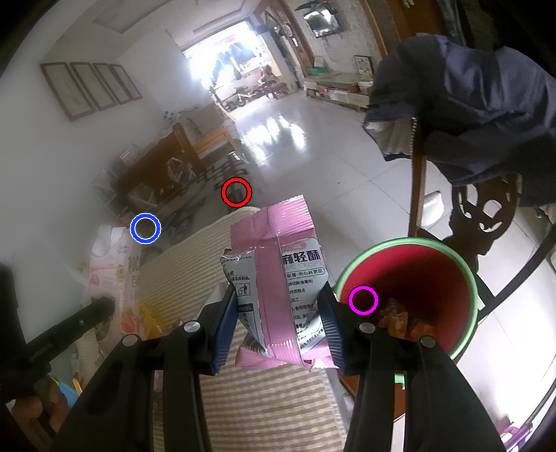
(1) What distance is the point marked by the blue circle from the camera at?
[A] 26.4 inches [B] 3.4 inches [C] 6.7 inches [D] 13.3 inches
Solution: [A]
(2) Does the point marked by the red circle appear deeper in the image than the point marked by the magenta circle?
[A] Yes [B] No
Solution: [A]
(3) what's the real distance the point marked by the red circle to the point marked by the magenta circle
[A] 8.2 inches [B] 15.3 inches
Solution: [B]
